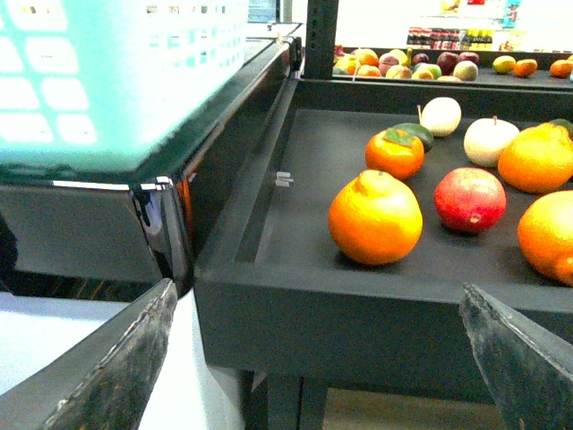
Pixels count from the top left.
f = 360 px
| gripper line-up move for the pale blue basket at (102, 76) | Left 9.1 cm, then up 4.5 cm. |
| the orange at (374, 215) horizontal side vs hand | Right. |
